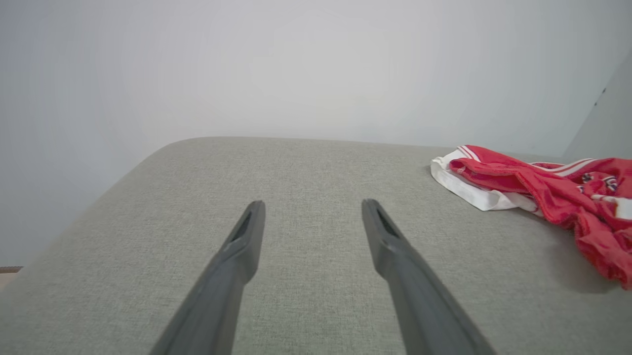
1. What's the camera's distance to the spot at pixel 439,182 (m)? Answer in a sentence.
I'd say 0.350 meters.
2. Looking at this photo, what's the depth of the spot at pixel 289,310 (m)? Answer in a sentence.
The camera is 0.202 meters from the spot at pixel 289,310.
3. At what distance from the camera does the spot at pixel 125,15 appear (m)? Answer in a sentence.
The camera is 0.480 meters from the spot at pixel 125,15.
